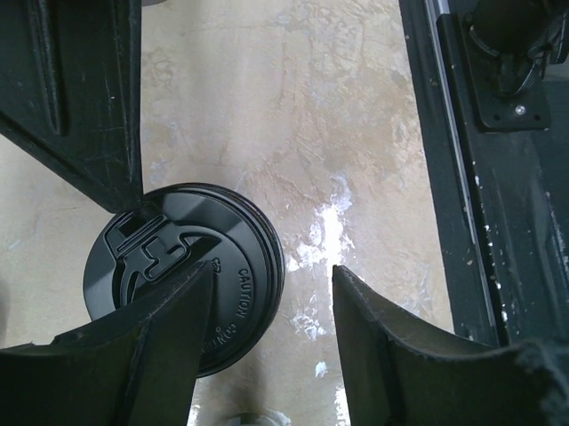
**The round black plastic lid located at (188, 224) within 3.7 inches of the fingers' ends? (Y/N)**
Y

